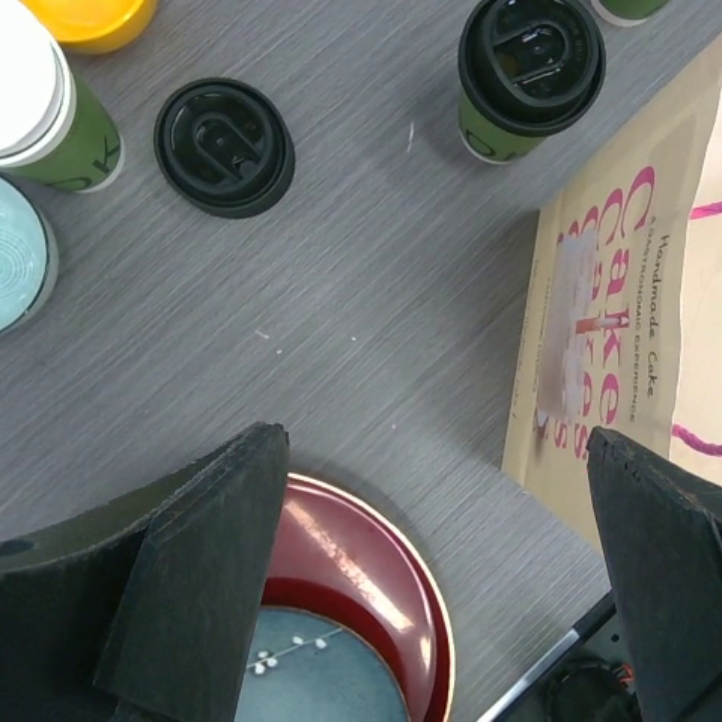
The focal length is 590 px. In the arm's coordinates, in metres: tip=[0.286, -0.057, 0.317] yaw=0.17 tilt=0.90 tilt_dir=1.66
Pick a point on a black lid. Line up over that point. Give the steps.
Black lid: pixel (223, 142)
Going straight down, the gripper lands at: (402, 394)
Gap right in the image ≈ -0.121 m
Gap up in the image ≈ 0.170 m
Image right, in the arm's axes = (cos(yaw), sin(yaw)) = (cos(0.17), sin(0.17)) = (0.986, 0.169)
Image up, in the arm's axes = (-sin(yaw), cos(yaw)) = (-0.169, 0.986)
Move = gap right * image right + gap up * image up = -0.121 * (0.986, 0.169) + 0.170 * (-0.169, 0.986) = (-0.148, 0.147) m
New position = tip + move = (0.286, -0.057) + (-0.148, 0.147) = (0.138, 0.090) m
Distance to move = sqrt((-0.148)^2 + 0.147^2) = 0.209 m
Lined up already (within 0.02 m)? 0.209 >= 0.02, so no
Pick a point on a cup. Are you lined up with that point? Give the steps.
Cup: pixel (530, 53)
Going straight down, the gripper lands at: (402, 394)
Gap right in the image ≈ 0.070 m
Gap up in the image ≈ 0.199 m
Image right, in the arm's axes = (cos(yaw), sin(yaw)) = (cos(0.17), sin(0.17)) = (0.986, 0.169)
Image up, in the arm's axes = (-sin(yaw), cos(yaw)) = (-0.169, 0.986)
Move = gap right * image right + gap up * image up = 0.070 * (0.986, 0.169) + 0.199 * (-0.169, 0.986) = (0.035, 0.208) m
New position = tip + move = (0.286, -0.057) + (0.035, 0.208) = (0.321, 0.151) m
Distance to move = sqrt(0.035^2 + 0.208^2) = 0.211 m
Lined up (within 0.02 m)? 0.211 >= 0.02, so no
